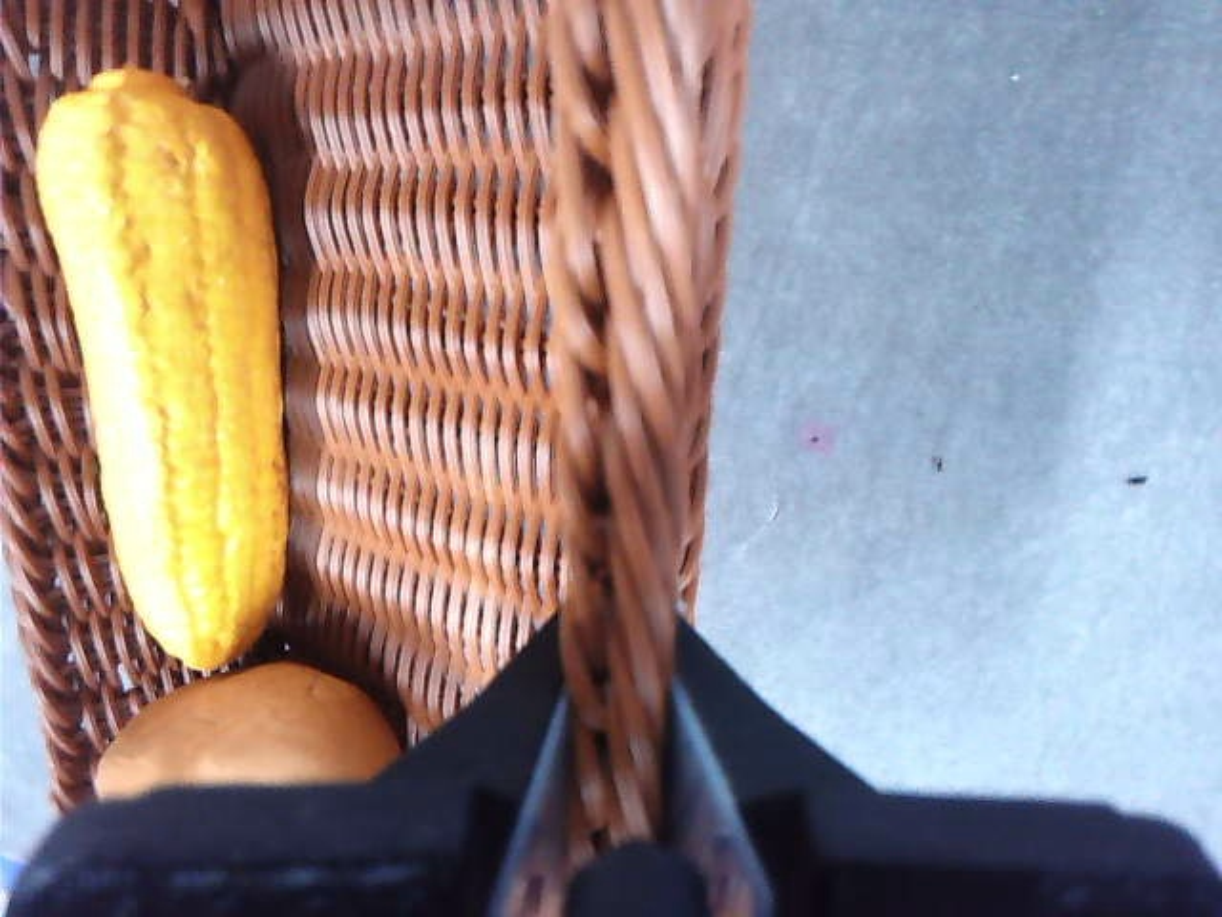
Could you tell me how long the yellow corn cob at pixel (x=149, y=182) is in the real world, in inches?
5.3 in.

